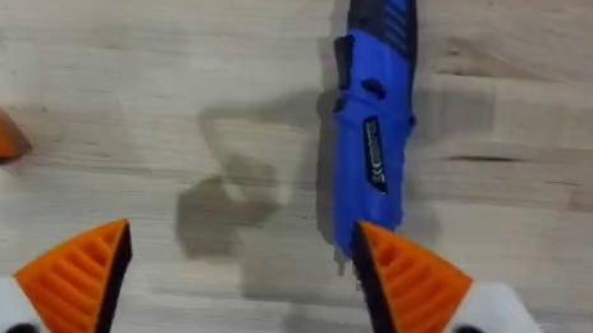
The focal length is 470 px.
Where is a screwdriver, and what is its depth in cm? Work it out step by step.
Pixel: (374, 112)
Edges: (331, 120), (414, 123)
Size in the image = √((414 - 331)² + (123 - 120)²) = 83 px
Actual size ≈ 5.6 cm
Depth = focal length × actual size / size in the image = 470 × 5.6 / 83 = 31.7 cm
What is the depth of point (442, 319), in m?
0.16
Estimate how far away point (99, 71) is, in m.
0.34
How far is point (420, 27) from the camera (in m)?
0.34
